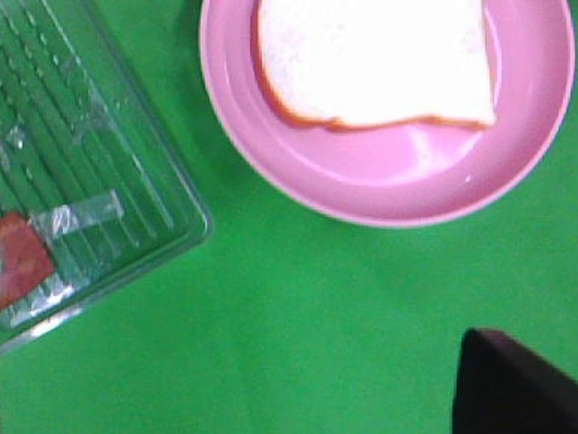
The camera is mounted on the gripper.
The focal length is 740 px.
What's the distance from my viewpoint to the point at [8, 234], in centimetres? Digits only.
39
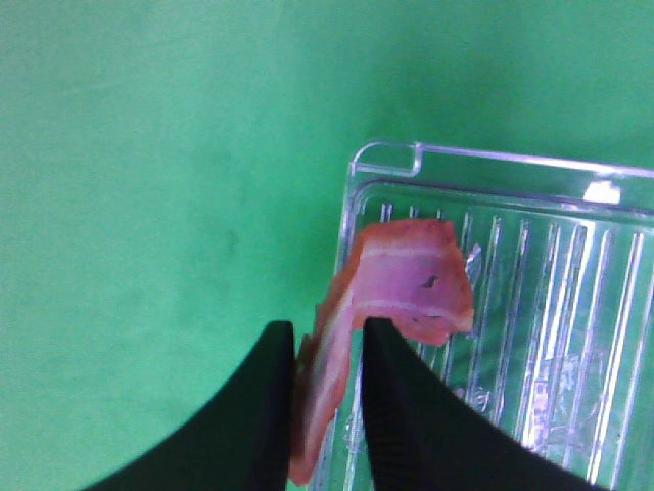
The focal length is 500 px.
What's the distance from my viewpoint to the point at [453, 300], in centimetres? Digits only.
20
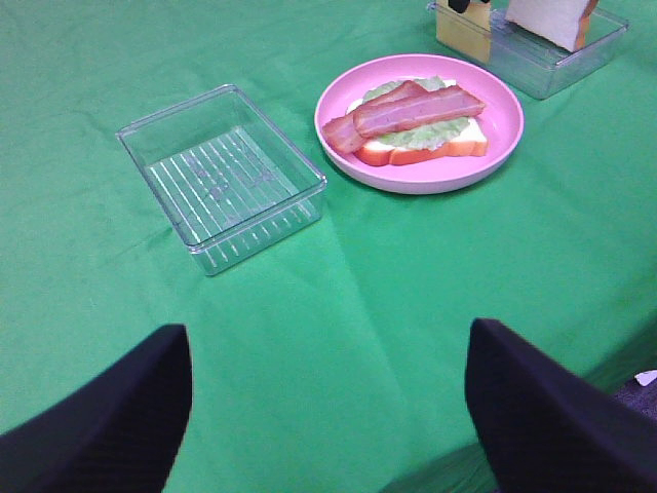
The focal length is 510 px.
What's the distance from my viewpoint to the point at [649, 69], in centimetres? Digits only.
60
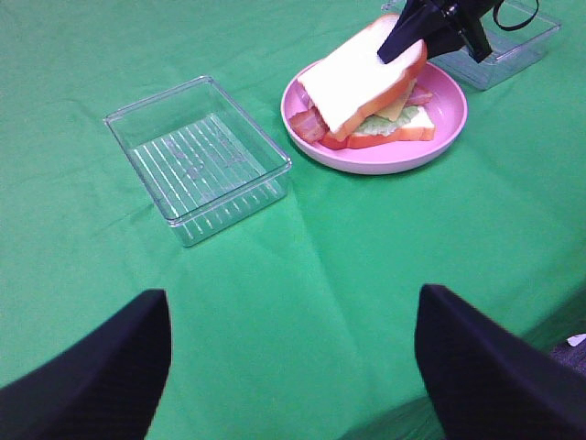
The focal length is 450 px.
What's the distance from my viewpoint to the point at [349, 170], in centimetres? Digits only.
48
